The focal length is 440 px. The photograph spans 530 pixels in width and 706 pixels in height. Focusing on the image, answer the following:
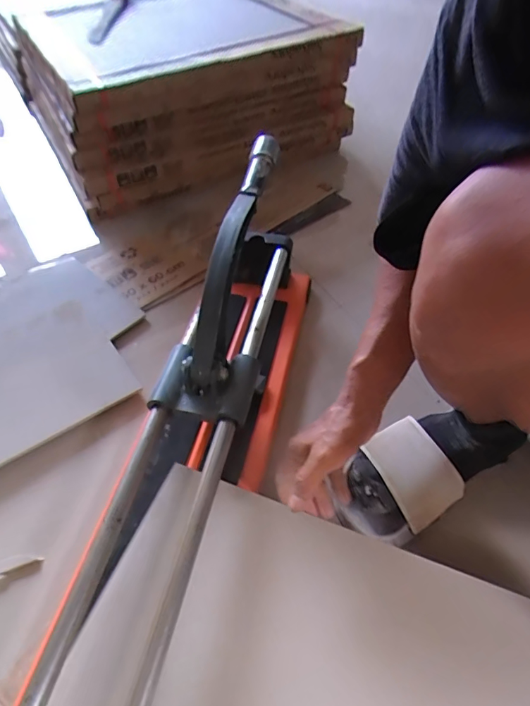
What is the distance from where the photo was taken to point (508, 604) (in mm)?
421

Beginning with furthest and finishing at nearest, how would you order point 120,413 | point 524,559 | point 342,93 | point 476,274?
point 342,93
point 120,413
point 524,559
point 476,274

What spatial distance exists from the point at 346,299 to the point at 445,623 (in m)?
0.478

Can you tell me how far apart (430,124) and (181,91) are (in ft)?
2.362

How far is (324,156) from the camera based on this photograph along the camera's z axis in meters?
1.014

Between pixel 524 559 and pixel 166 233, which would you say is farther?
pixel 166 233

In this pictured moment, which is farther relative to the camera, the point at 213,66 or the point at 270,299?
the point at 213,66

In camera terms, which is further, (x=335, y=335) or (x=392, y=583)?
(x=335, y=335)

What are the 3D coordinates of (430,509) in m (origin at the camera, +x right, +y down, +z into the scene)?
(0.180, 0.170, 0.483)

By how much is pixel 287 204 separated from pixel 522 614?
0.751 m

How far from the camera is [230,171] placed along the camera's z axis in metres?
0.938

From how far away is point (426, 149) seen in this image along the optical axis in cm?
27.9

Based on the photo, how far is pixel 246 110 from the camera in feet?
2.963

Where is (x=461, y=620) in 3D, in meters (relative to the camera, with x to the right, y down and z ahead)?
(0.187, 0.254, 0.421)

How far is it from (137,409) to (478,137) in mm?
507

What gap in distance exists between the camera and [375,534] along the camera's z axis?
0.471 meters

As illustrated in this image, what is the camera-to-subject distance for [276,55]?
2.874 feet

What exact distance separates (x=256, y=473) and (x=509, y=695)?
306 mm

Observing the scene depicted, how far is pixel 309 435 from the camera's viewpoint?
430 mm

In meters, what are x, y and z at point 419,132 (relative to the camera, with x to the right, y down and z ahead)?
(0.095, -0.136, 0.278)

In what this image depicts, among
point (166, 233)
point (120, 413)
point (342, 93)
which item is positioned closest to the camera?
point (120, 413)

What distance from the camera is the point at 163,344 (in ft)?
2.256

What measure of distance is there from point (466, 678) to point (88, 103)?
99.8cm
